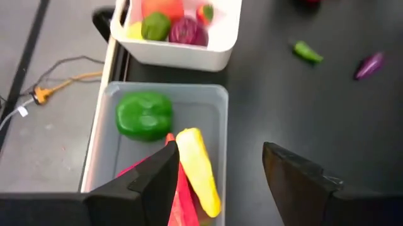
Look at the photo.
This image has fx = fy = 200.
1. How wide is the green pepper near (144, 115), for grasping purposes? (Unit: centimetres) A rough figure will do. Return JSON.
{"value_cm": 8}
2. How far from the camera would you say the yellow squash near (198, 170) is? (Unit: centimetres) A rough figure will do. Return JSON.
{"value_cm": 27}
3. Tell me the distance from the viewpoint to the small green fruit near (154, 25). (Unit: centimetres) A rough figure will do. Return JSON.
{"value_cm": 30}
